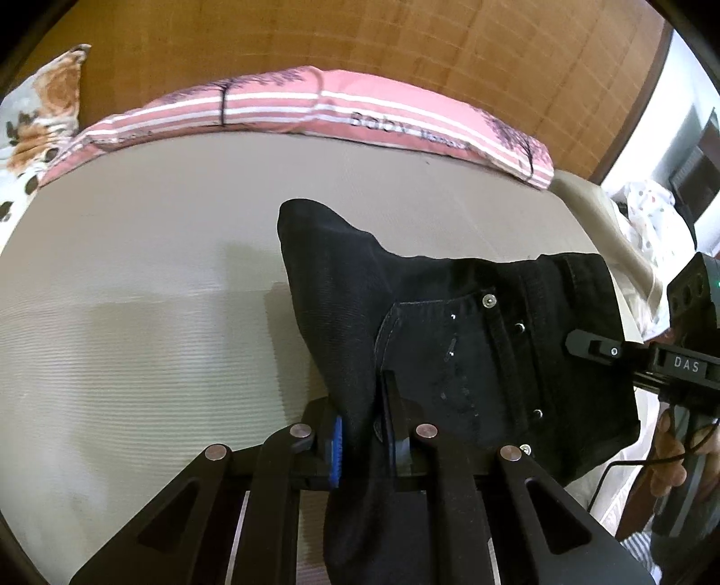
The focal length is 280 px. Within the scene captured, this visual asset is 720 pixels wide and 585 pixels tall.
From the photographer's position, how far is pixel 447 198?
359 mm

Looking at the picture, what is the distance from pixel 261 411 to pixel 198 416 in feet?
0.15

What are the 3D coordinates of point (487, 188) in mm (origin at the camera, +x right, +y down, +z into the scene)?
(219, -203, 419)

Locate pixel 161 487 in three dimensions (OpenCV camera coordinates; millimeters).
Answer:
(-134, 123, 118)

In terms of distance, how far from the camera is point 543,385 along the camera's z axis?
145 millimetres

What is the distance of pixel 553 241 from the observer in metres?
0.40

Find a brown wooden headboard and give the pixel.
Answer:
(360, 41)

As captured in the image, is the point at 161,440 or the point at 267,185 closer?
the point at 161,440

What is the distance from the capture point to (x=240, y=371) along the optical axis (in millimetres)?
178

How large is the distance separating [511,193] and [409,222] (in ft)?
0.98

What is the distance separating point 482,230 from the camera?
34.1 centimetres

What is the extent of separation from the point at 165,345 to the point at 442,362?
0.638ft

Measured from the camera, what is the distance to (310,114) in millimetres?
326

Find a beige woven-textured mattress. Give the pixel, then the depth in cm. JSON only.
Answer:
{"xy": [158, 279], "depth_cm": 19.5}

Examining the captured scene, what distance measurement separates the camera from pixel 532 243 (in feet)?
1.21

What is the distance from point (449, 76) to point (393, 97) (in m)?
0.23

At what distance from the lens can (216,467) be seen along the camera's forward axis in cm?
5.9

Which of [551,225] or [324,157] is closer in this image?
[324,157]
